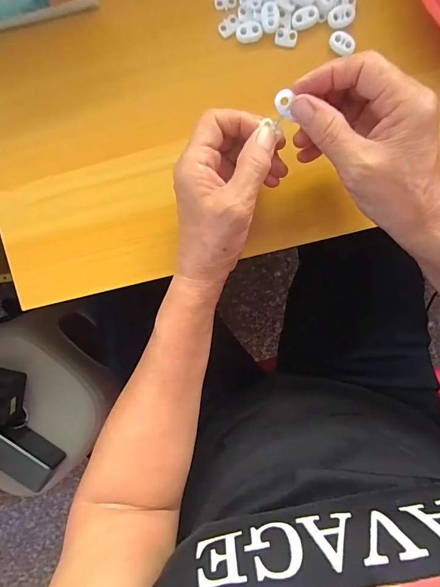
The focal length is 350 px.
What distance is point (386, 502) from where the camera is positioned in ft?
0.665

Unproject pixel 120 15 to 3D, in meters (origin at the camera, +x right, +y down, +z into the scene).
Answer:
(-0.087, -0.242, 0.307)

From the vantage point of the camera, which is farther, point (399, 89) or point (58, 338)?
point (58, 338)

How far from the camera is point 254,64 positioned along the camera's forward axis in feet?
1.022

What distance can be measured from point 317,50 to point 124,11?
0.563 feet

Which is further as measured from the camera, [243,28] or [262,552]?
[243,28]

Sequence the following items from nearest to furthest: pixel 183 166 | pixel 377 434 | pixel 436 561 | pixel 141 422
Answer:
pixel 436 561 < pixel 183 166 < pixel 141 422 < pixel 377 434

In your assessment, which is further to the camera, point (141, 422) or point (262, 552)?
point (141, 422)

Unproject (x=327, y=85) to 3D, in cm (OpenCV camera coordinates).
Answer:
(6.9, -13.5, 22.8)

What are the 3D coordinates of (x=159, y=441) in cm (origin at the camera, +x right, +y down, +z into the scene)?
(-5.0, 12.3, 28.9)

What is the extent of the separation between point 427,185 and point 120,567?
0.322 meters

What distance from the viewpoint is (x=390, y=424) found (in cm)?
33.4

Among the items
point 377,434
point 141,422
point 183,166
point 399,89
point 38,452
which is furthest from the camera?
point 38,452

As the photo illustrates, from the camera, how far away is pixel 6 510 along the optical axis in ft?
3.014

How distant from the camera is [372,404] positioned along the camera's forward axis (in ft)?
1.219

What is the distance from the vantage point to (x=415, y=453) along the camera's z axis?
0.283 meters

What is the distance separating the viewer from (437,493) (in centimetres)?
20.1

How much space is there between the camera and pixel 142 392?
0.936 ft

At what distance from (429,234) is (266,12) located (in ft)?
0.749

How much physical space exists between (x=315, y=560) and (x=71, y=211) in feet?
1.018

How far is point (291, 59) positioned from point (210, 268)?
203 mm

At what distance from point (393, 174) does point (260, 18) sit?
19.0 cm

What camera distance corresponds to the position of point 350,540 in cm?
18.6
